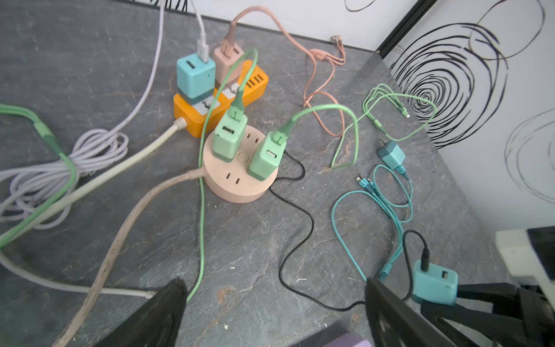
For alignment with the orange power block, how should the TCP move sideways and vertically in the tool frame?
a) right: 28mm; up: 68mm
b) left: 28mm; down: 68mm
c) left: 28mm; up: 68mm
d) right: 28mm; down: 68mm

c) left: 28mm; up: 68mm

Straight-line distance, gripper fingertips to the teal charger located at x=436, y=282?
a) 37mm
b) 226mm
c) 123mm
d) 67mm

b) 226mm

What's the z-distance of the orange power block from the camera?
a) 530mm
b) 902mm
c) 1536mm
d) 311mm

d) 311mm

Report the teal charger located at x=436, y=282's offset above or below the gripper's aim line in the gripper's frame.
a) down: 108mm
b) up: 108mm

a) down: 108mm

